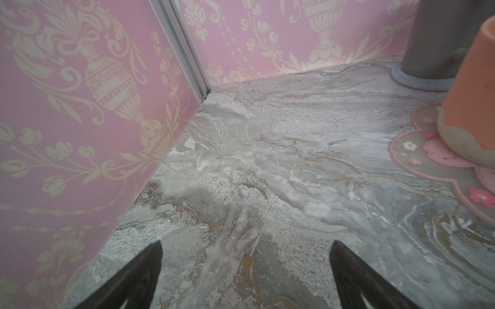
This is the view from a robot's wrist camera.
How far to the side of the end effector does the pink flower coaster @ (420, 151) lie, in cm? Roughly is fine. 19 centimetres to the right.
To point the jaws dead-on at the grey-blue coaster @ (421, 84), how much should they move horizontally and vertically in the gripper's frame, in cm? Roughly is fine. 25 centimetres to the right, then 6 centimetres up.
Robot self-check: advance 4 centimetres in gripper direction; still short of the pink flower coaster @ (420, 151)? Yes.
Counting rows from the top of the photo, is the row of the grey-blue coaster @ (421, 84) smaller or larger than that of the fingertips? Smaller.
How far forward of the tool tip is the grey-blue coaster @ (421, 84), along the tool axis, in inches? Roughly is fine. 7 inches.
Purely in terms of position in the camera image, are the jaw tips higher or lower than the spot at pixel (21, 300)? Higher.
